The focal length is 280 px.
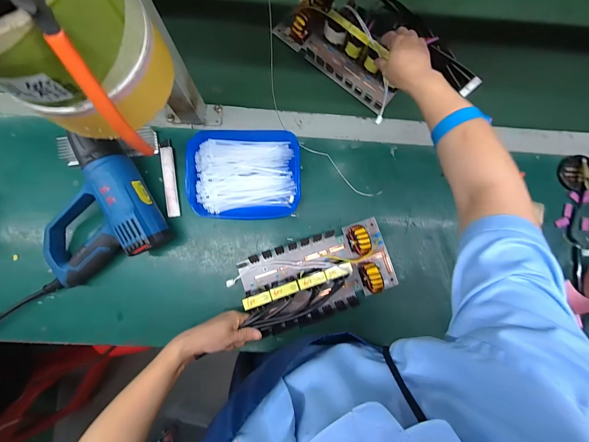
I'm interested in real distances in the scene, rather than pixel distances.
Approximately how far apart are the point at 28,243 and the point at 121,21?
485 mm

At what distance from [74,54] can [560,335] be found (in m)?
0.346

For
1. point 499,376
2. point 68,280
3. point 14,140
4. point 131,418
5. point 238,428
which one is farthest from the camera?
point 14,140

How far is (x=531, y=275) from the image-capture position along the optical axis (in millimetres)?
224

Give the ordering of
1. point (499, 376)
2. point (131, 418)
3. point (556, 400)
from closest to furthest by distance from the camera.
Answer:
1. point (556, 400)
2. point (499, 376)
3. point (131, 418)

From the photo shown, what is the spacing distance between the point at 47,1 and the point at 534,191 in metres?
0.725

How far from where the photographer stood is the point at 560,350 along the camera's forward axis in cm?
17.5

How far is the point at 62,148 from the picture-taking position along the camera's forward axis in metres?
0.464

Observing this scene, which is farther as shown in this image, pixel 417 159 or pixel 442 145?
pixel 417 159

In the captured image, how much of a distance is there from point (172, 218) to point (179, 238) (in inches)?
1.53

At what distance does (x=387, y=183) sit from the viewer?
527 millimetres

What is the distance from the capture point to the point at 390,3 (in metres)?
0.495

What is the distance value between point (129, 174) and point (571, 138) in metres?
0.811

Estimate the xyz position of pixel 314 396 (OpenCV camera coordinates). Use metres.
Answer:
(0.017, 0.151, 0.237)

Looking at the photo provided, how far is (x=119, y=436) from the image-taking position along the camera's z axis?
30.3 centimetres

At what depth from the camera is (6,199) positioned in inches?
19.13

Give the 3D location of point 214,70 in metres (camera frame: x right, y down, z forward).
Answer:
(-0.146, -0.274, 0.500)

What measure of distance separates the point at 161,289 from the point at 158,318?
0.165 feet

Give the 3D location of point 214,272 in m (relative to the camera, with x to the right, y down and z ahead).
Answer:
(-0.142, 0.091, 0.490)

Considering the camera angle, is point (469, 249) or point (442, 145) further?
point (442, 145)

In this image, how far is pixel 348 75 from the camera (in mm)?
535

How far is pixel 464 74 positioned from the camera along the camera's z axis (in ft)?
1.730

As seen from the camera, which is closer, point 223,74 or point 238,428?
point 238,428
